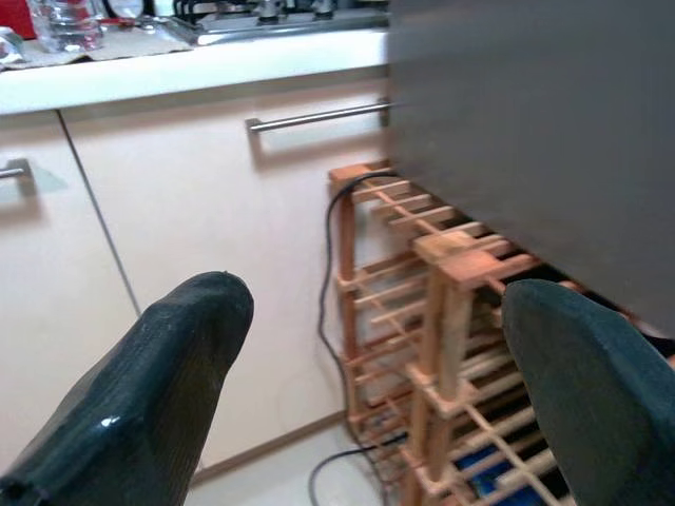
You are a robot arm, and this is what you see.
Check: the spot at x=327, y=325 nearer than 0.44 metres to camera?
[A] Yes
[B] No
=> B
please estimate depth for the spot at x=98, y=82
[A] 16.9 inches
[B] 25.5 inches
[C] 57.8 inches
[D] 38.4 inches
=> A
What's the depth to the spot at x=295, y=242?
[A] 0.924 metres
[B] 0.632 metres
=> B
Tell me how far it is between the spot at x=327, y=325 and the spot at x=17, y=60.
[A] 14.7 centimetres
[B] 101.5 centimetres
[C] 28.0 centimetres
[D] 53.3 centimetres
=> D
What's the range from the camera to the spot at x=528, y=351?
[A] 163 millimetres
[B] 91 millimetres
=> B
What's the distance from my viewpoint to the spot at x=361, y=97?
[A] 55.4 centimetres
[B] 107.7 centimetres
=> A
